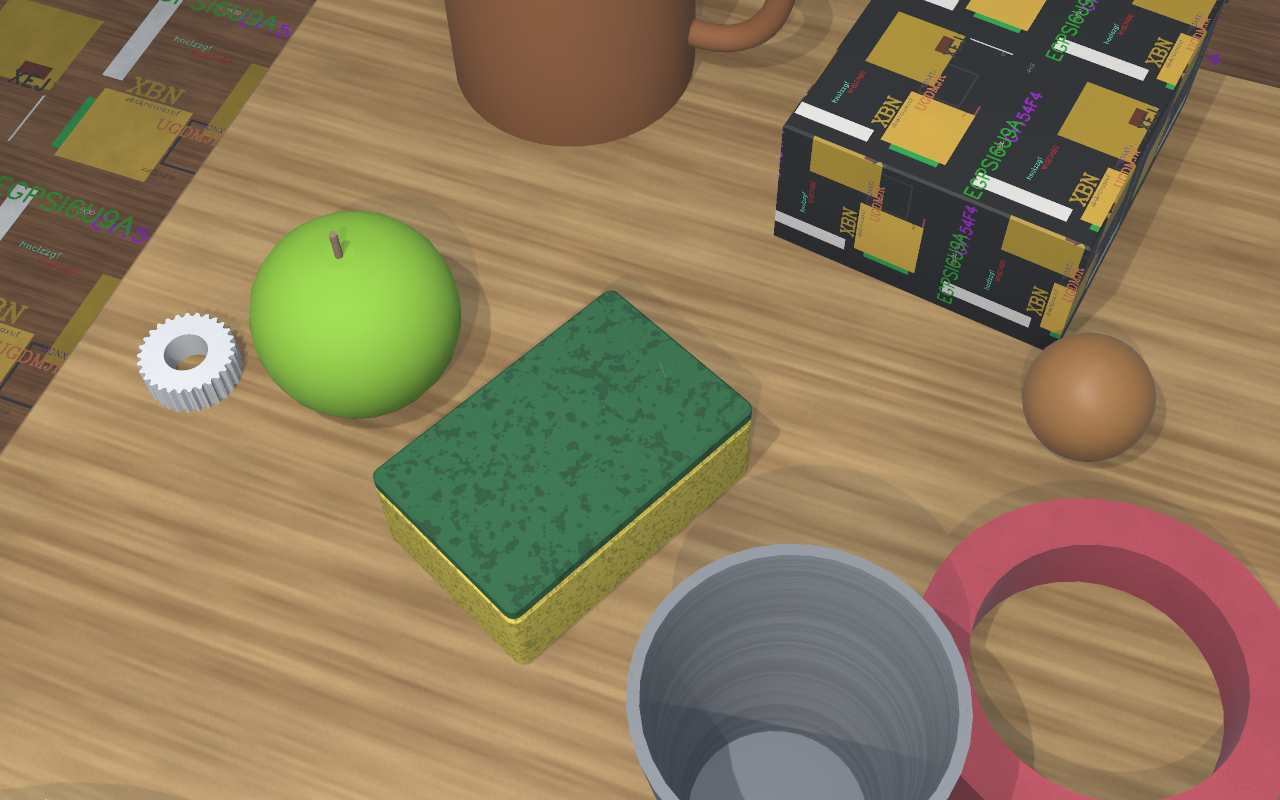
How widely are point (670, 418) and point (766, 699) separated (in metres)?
0.087

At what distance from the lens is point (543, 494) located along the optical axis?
0.449 meters

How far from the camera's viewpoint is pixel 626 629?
0.467 meters

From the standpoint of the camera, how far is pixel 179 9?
1.600 metres

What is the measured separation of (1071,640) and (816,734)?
8.4 centimetres

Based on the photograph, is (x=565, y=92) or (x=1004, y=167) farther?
(x=565, y=92)

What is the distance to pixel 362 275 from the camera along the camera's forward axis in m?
0.466

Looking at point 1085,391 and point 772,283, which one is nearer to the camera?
point 1085,391

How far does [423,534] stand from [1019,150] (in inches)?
8.62

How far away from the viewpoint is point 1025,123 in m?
0.498

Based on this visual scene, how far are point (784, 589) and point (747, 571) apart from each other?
0.014 m

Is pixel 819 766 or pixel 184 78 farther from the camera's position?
pixel 184 78

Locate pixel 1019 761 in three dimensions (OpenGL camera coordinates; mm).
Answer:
(101, -96, -419)

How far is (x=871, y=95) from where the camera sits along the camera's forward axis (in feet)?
1.658

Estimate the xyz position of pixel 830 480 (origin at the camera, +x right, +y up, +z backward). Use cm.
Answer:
(6.0, -2.5, -49.4)

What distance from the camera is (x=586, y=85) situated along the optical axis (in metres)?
0.545

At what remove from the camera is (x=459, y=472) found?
45.3 cm
